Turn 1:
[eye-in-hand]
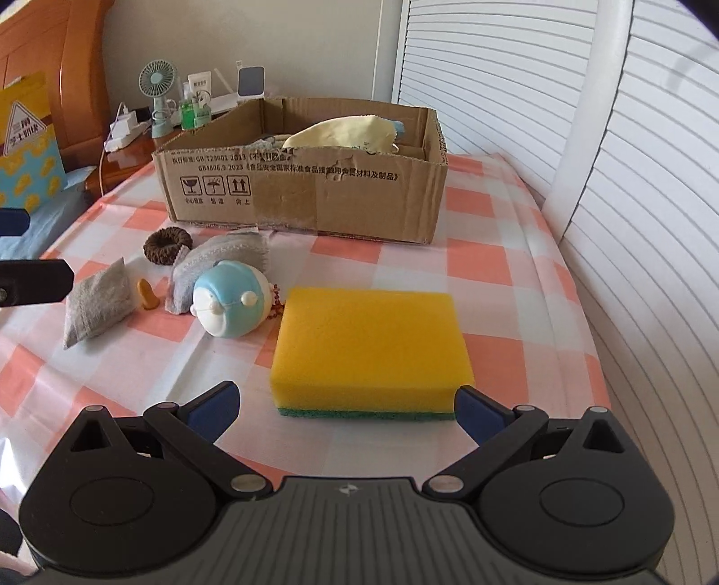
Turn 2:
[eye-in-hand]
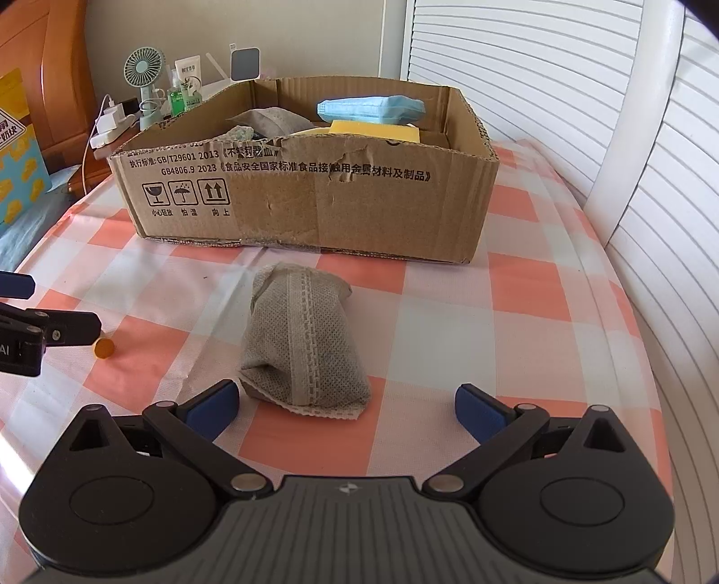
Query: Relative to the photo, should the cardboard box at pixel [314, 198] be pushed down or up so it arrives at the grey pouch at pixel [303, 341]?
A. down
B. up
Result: A
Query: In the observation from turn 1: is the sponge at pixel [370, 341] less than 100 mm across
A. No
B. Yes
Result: B
